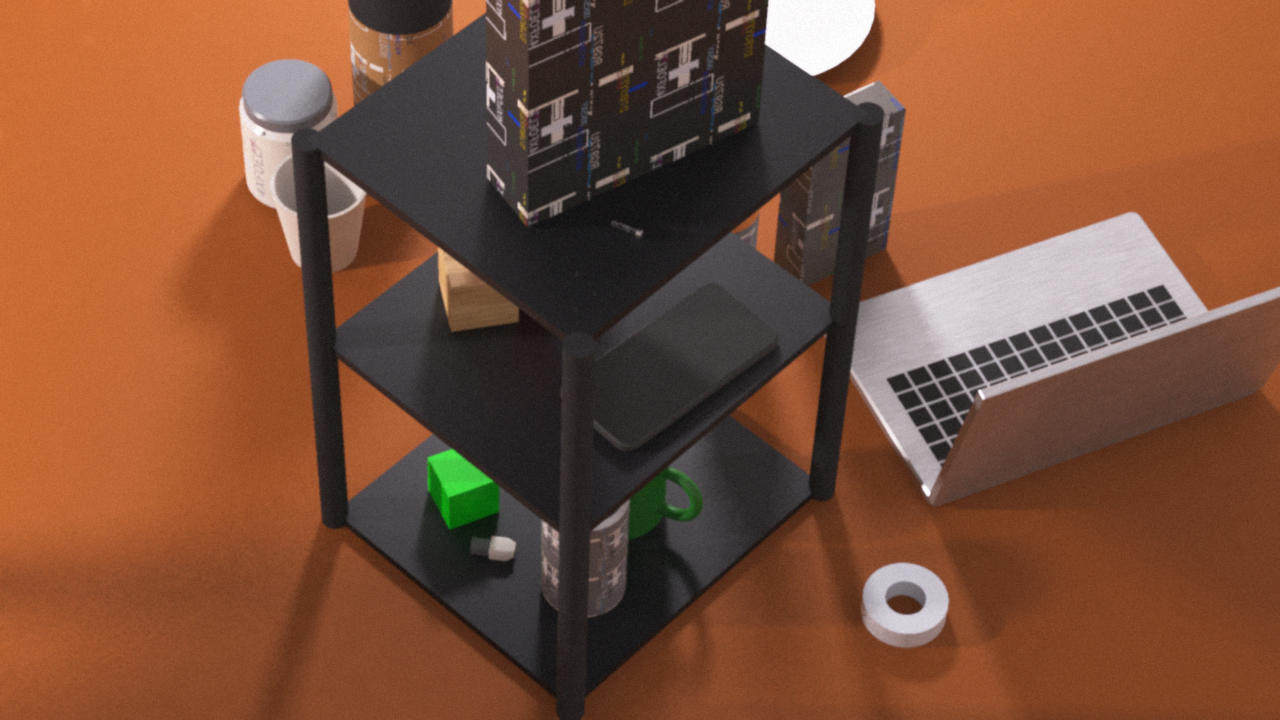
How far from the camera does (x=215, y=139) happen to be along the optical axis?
2755 mm

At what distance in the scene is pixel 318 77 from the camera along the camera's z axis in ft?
8.697

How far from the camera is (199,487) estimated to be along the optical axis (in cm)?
251.8

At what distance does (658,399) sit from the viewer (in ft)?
7.519

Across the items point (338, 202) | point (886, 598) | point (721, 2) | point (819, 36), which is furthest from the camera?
point (819, 36)

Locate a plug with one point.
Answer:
(494, 548)

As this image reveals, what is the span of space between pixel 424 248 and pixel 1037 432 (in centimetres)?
56.0

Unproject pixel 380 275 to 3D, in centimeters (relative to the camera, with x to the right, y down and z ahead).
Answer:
(-21.9, -7.1, 266.3)

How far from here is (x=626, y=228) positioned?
2113mm

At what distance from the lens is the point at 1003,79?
2.830 meters

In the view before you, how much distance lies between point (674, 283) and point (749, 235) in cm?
20.9

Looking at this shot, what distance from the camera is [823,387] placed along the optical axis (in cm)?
242.1

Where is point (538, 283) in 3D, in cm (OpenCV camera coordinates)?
(-6.7, -5.1, 208.6)

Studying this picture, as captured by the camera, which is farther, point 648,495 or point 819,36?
point 819,36

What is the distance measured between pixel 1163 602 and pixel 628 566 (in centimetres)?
42.1

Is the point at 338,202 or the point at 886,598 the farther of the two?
the point at 338,202

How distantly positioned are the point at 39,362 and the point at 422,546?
37.2 cm

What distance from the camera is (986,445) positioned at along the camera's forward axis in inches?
96.32
